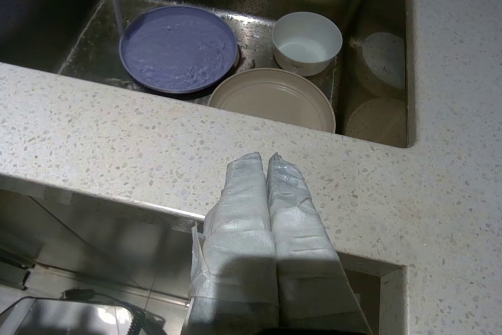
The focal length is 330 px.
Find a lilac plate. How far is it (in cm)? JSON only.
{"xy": [178, 48], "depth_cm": 57.2}
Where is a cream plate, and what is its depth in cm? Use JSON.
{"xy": [274, 98], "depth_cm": 54.5}
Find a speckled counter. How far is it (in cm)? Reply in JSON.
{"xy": [483, 207], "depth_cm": 24.4}
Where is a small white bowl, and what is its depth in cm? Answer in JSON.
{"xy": [307, 43], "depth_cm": 60.0}
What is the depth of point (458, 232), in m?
0.234
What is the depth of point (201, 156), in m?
0.253
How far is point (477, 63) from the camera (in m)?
0.312
